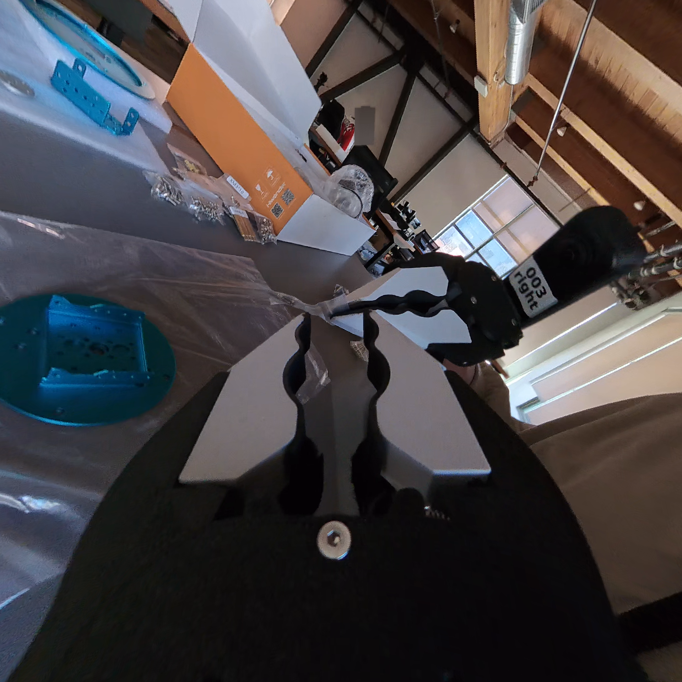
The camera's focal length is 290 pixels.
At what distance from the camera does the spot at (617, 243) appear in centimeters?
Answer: 15.9 cm
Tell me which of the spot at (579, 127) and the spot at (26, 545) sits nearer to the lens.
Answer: The spot at (26, 545)
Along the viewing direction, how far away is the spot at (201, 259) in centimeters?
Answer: 26.5 cm
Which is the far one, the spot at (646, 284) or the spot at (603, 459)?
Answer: The spot at (646, 284)
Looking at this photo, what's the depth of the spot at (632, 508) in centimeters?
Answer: 20.6 cm
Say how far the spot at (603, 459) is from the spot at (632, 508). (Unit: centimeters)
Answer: 4.9 cm
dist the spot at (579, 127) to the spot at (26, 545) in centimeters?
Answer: 565.4 cm
